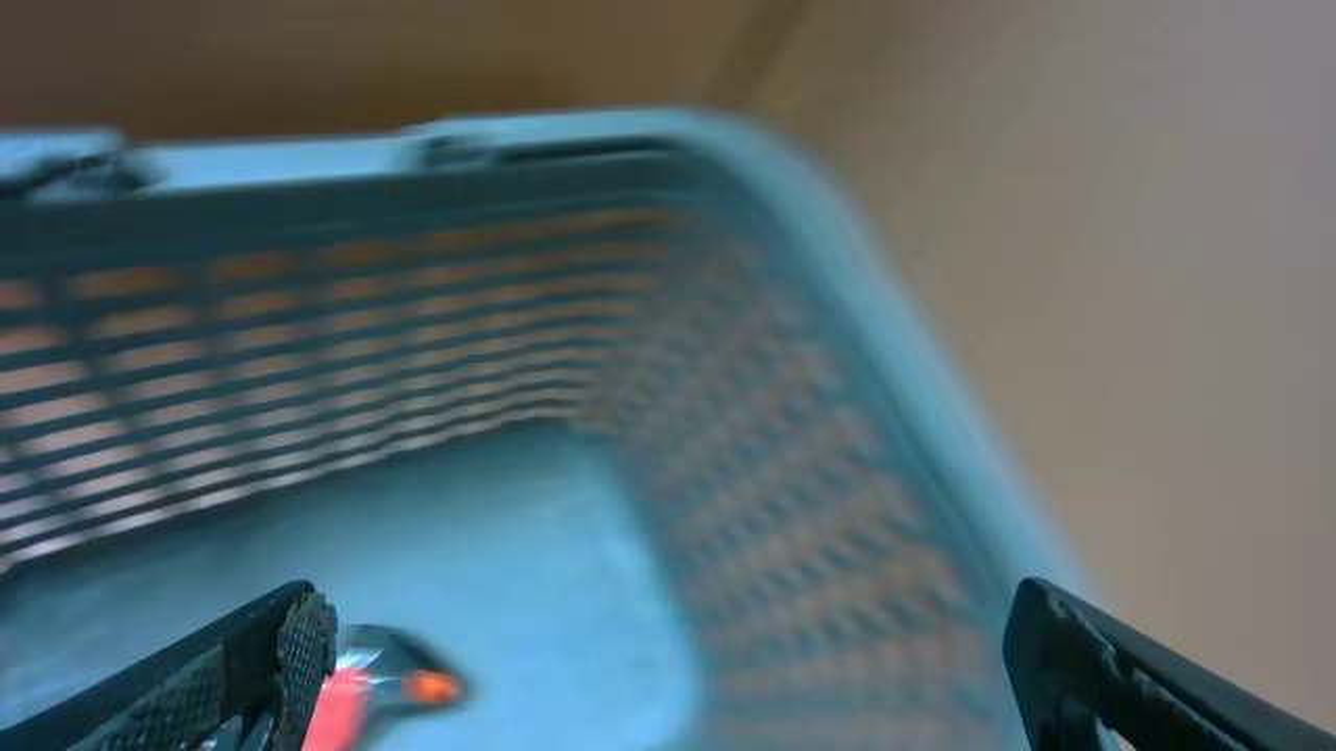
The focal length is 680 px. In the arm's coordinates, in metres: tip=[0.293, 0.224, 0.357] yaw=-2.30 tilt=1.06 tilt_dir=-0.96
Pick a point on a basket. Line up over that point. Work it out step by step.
Basket: at (558, 313)
Where the gripper would land: (420, 745)
Gap right in the image ≈ 0.020 m
Gap up in the image ≈ 0.201 m
Image right, in the arm's axes = (cos(yaw), sin(yaw)) = (cos(-2.30), sin(-2.30)) = (-0.666, -0.746)
Image up, in the arm's axes = (-sin(yaw), cos(yaw)) = (0.746, -0.666)
Move = gap right · image right + gap up · image up = 0.020 · (-0.666, -0.746) + 0.201 · (0.746, -0.666) = (0.137, -0.149) m
Target = tip + move = (0.293, 0.224) + (0.137, -0.149) = (0.430, 0.075) m
Distance to move = √(0.137² + (-0.149)²) = 0.202 m
Already lined up (within 0.02 m)? 0.202 ≥ 0.02, so no
